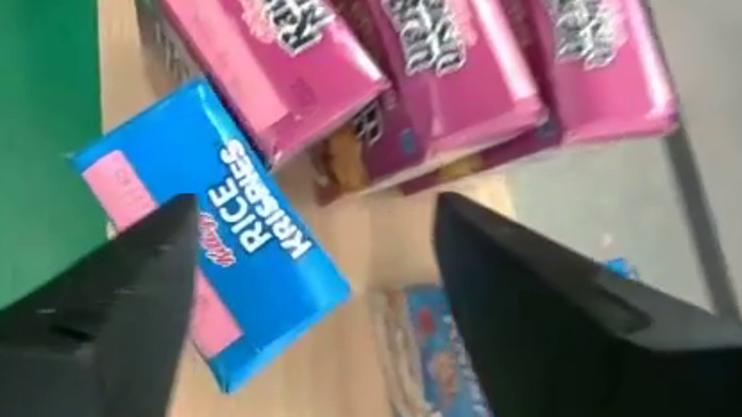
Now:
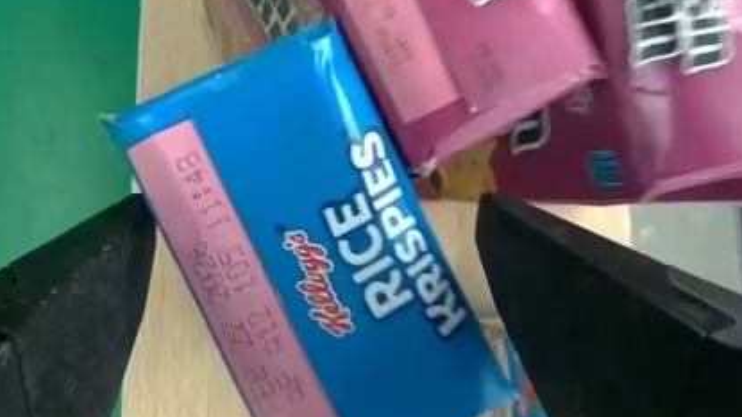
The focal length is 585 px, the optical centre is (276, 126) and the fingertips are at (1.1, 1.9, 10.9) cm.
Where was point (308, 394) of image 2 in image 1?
[212, 304]
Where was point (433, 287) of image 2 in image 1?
[285, 229]
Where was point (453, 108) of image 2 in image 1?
[285, 119]
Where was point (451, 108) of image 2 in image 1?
[284, 119]
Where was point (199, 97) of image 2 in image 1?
[124, 134]
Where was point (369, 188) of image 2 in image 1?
[235, 174]
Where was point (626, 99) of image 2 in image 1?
[407, 96]
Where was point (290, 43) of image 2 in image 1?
[180, 93]
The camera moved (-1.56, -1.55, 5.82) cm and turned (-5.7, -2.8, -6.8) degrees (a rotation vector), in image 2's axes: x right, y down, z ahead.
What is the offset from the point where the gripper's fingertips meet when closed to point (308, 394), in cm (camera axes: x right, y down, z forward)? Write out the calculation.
In image 1: (212, 304)
Lens distortion: small
Corrected for the turn = (212, 304) rotated by (5.7, 2.8, 6.8) degrees = (225, 235)
Disparity in y = 235 - 394 = -159 px
Pixels from centre = 235 - 126 = 109 px
Depth = (focal length * move down - pixels from centre * move ahead) / disparity = (585 * (-1.55) - 109 * 5.82) / (-159) = (-906.75 - 634.38) / (-159) = -1541.13 / (-159) = 9.7 cm
Right of the camera = (x - centre x) * depth / focal length = (308 - 276) * 9.7 / 585 = 0.5 cm
Down from the camera = (y - centre y) * depth / focal length = (394 - 126) * 9.7 / 585 = 4.4 cm
From the fingertips = (right, down, depth) - fingertips = (0.5, 4.4, 9.7) - (1.1, 1.9, 10.9) = (-0.6, 2.5, -1.2) cm
Between the fingers? no
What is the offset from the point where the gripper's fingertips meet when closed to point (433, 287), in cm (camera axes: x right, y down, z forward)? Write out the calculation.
In image 1: (285, 229)
Lens distortion: small
Corrected for the turn = (285, 229) rotated by (5.7, 2.8, 6.8) degrees = (305, 172)
Disparity in x = 305 - 433 = -128 px
Pixels from centre = 305 - 276 = 29 px
Depth = (focal length * move right - pixels from centre * move ahead) / disparity = (585 * (-1.56) - 29 * 5.82) / (-128) = (-912.6 - 168.78) / (-128) = -1081.38 / (-128) = 8.4 cm
Right of the camera = (x - centre x) * depth / focal length = (433 - 276) * 8.4 / 585 = 2.3 cm
Down from the camera = (y - centre y) * depth / focal length = (287 - 126) * 8.4 / 585 = 2.3 cm
From the fingertips = (right, down, depth) - fingertips = (2.3, 2.3, 8.4) - (1.1, 1.9, 10.9) = (1.2, 0.4, -2.5) cm
Between the fingers? yes
